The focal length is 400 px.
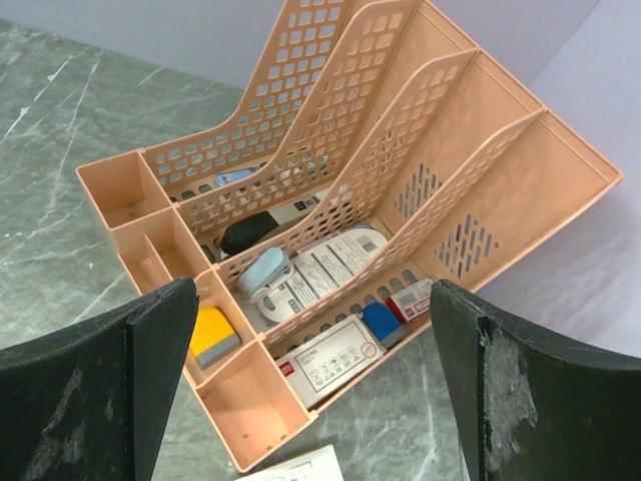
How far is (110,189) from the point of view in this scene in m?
0.44

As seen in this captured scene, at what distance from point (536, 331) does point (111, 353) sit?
0.324 ft

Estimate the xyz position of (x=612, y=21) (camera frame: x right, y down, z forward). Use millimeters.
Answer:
(314, -239, 431)

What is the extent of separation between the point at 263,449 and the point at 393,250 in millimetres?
233

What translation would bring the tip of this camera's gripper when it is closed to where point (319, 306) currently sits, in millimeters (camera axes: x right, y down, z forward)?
(-5, 53, 255)

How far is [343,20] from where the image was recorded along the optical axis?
44.3cm

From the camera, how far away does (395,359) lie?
1.539 ft

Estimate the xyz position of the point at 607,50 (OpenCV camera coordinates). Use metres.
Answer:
(0.306, -0.205, 0.427)

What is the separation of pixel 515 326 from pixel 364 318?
1.194ft

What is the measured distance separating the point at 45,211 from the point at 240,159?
0.782 ft

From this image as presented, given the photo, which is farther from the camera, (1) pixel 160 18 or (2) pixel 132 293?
(1) pixel 160 18

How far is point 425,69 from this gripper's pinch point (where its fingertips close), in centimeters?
23.9

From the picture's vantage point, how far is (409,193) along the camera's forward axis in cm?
49.1

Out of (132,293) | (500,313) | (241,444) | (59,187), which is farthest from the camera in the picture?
(59,187)

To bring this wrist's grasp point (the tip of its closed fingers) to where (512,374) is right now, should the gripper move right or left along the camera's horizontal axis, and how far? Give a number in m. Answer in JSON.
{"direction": "right", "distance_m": 0.044}

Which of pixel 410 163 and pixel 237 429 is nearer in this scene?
pixel 237 429

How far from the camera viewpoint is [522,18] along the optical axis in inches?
19.38

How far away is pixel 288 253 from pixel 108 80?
15.25 inches

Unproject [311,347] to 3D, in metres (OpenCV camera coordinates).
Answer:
(-0.017, 0.113, 0.407)

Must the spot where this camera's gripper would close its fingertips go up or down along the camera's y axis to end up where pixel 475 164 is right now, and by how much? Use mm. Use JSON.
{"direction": "up", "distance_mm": 77}

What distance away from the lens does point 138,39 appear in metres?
0.59

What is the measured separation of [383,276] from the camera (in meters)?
0.52

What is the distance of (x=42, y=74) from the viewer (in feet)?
1.80

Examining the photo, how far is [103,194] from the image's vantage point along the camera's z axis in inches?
17.14

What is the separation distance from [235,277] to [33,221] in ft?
0.79

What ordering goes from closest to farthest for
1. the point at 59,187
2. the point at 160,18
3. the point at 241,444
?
the point at 241,444
the point at 59,187
the point at 160,18

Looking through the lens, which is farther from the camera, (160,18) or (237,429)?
(160,18)
